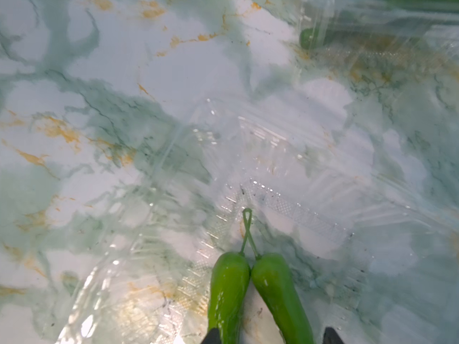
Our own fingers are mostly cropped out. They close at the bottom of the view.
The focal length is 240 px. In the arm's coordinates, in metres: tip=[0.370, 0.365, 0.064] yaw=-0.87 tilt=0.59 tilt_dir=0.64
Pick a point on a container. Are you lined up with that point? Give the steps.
Container: pixel (397, 280)
Spot straight below the gripper: (261, 306)
Offset right in the image ≈ 0.084 m
Offset up in the image ≈ 0.016 m
Image right, in the arm's axes = (cos(yaw), sin(yaw)) = (cos(-0.87), sin(-0.87)) = (0.645, -0.764)
Image up, in the arm's axes = (-sin(yaw), cos(yaw)) = (0.764, 0.645)
Move = offset right · image right + offset up · image up = 0.084 · (0.645, -0.764) + 0.016 · (0.764, 0.645) = (0.066, -0.054) m
Target = tip + move = (0.370, 0.365) + (0.066, -0.054) = (0.436, 0.311) m
Length of the move = √(0.066² + (-0.054)²) = 0.085 m
Lined up (within 0.02 m)? 0.085 ≥ 0.02, so no
